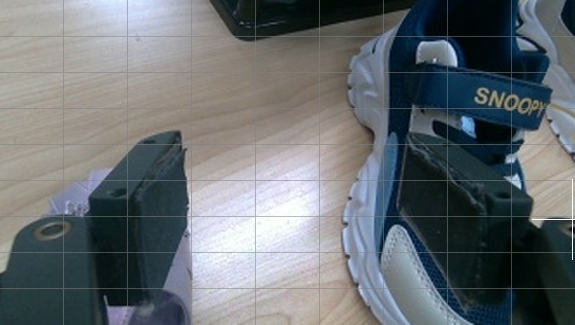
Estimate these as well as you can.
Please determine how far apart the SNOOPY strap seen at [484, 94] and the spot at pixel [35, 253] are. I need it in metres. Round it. 0.17 m.
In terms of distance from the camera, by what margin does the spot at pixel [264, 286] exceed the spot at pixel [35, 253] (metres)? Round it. 0.13 m.
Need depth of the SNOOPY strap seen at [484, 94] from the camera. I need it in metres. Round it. 0.17 m.
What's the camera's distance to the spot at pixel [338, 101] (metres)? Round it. 0.27 m.
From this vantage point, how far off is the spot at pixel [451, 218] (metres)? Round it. 0.09 m.
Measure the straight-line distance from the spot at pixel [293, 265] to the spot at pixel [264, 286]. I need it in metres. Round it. 0.02 m.
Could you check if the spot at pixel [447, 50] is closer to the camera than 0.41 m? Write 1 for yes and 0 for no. 1
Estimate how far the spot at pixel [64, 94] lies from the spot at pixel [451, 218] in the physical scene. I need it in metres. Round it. 0.22 m.
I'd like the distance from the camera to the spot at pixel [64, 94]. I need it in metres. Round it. 0.22 m.
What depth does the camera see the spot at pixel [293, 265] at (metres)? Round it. 0.20 m.
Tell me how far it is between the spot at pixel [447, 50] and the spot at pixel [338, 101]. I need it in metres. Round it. 0.10 m.
